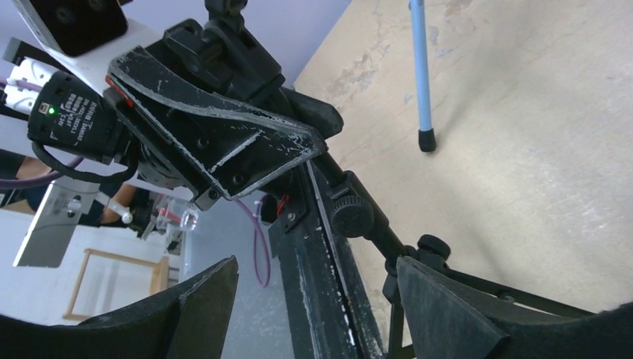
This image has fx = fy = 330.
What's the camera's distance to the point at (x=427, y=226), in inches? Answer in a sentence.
The depth of the point at (x=427, y=226) is 14.1 in.
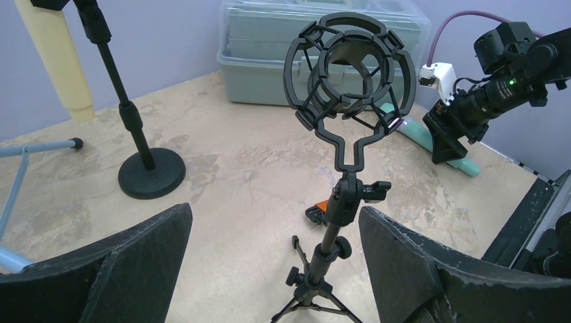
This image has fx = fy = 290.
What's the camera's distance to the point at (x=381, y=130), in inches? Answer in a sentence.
The depth of the point at (x=381, y=130) is 8.0 in.
